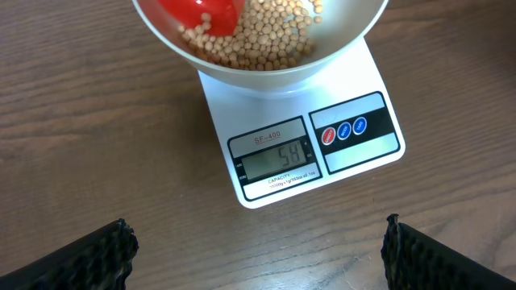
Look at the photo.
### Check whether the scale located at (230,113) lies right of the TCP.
no

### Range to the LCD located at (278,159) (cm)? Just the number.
22.0

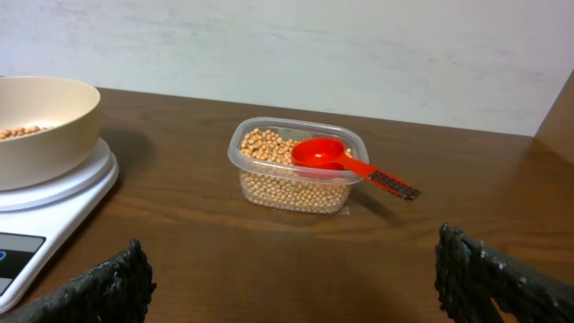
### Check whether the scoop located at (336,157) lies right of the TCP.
yes

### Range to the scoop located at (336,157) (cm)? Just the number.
33.3

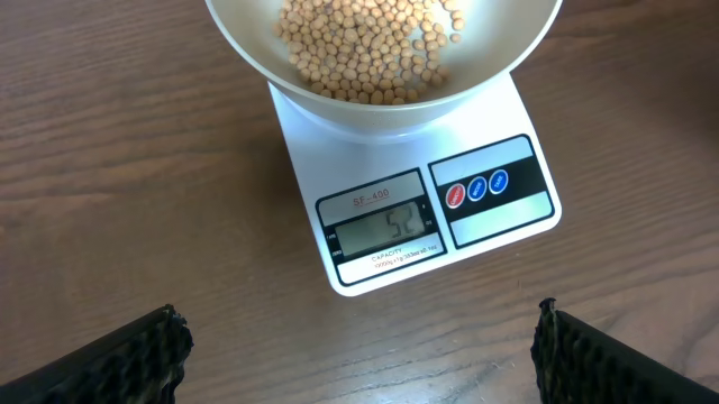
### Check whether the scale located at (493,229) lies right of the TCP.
yes

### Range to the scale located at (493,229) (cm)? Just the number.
22.4

